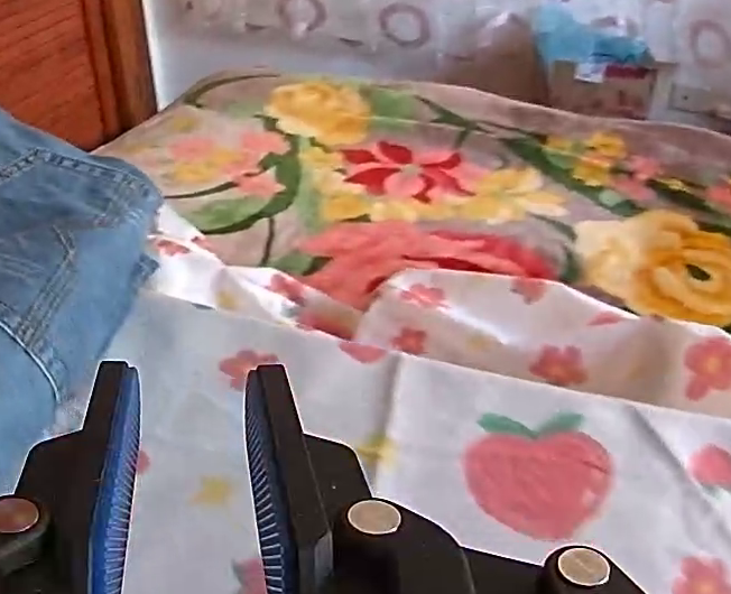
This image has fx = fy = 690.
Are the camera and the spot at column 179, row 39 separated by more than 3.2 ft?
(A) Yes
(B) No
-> (A)
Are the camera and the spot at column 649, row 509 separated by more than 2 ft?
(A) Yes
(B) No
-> (B)
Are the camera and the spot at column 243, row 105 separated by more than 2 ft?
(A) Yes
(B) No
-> (A)
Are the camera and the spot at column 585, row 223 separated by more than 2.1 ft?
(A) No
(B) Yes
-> (B)
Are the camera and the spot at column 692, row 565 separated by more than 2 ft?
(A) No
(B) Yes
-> (A)
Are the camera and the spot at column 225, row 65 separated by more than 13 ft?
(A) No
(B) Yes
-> (A)
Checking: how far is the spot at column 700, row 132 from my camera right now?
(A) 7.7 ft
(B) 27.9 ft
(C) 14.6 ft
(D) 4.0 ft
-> (D)
